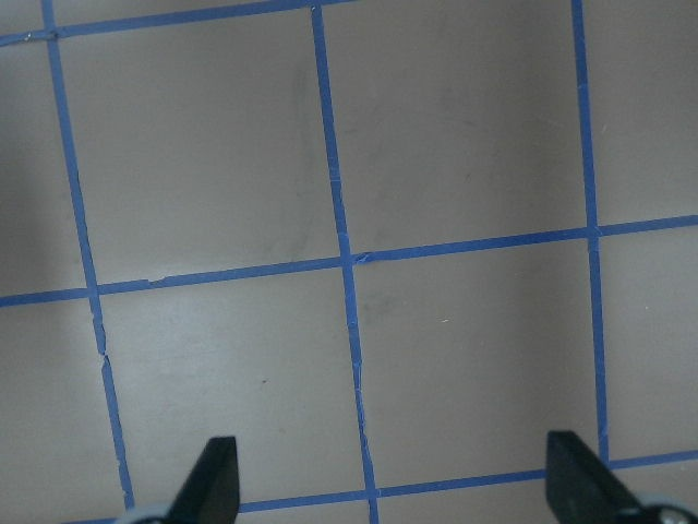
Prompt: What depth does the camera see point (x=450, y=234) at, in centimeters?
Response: 47.9

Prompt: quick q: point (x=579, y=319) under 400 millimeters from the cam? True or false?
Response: false

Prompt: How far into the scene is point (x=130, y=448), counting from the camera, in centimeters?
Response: 49.6

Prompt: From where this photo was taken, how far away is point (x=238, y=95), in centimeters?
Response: 46.3

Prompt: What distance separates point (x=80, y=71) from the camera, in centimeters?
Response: 46.0

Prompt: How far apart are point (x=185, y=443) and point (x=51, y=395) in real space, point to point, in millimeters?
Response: 138

